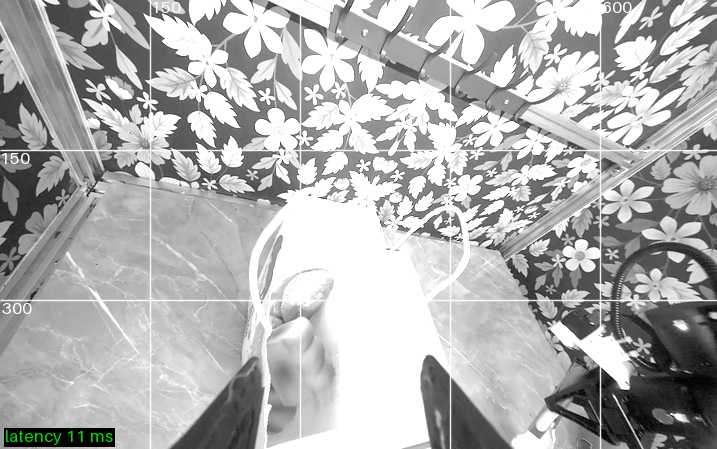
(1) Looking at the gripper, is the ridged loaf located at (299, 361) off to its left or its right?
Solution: Left
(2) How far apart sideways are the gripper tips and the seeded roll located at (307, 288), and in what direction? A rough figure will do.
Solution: Left: 5 cm
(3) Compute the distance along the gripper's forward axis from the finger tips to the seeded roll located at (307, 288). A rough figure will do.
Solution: 23 cm
